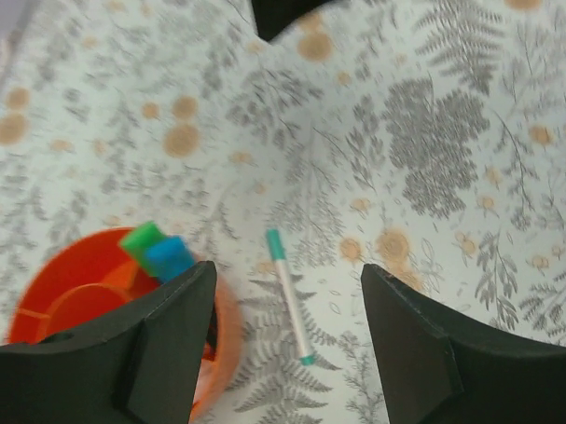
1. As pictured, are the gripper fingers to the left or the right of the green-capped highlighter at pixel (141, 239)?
Right
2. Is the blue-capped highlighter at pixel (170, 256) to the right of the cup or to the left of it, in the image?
Right
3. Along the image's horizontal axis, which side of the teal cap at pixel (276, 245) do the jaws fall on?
Right
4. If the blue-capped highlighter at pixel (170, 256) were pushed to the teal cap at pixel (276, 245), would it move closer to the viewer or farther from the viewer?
Farther
